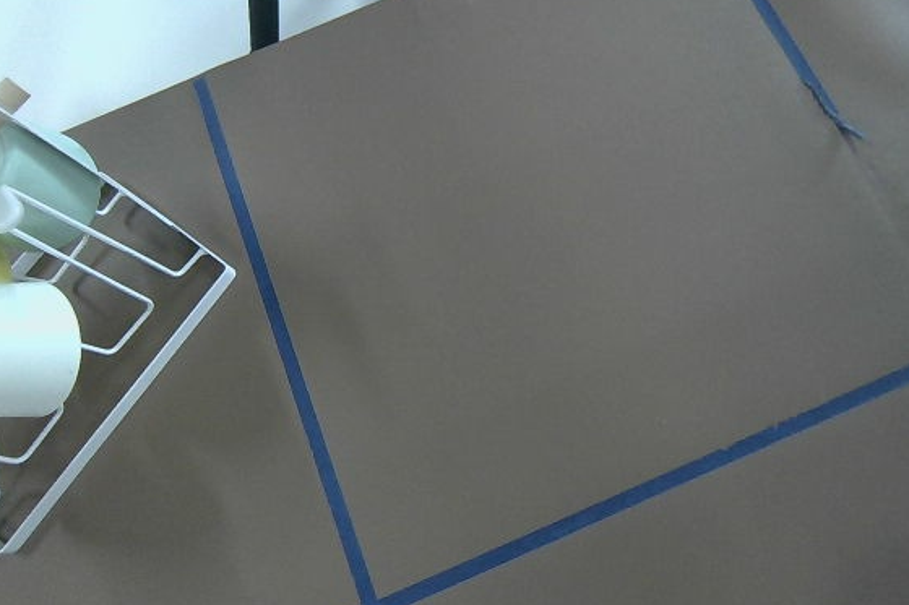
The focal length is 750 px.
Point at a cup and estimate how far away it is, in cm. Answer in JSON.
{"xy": [36, 343], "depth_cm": 39.5}
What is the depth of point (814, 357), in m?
0.472
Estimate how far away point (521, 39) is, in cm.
54.8
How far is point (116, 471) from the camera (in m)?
0.486
